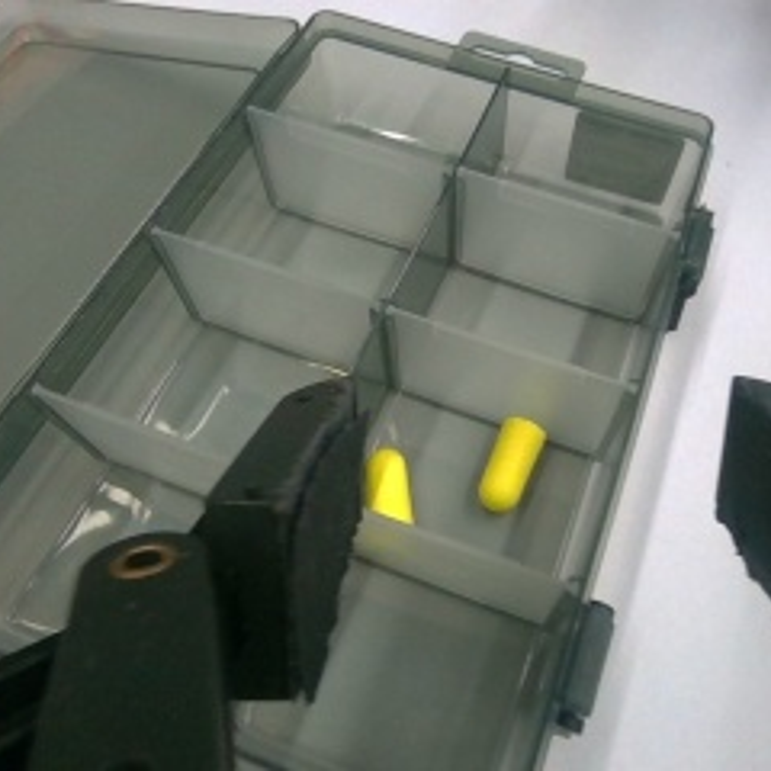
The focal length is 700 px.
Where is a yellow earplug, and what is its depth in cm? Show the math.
Location: (522, 438)
Edges: (493, 512), (527, 422)
Size in the image = √((527 − 493)² + (512 − 422)²) = 96 px
True size ≈ 2.5 cm
Distance = focal length × true size ÷ size in the image = 700 × 2.5 ÷ 96 = 18.2 cm
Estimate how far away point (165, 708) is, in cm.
5.1
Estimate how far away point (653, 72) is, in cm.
28.0
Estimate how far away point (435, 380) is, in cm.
18.9
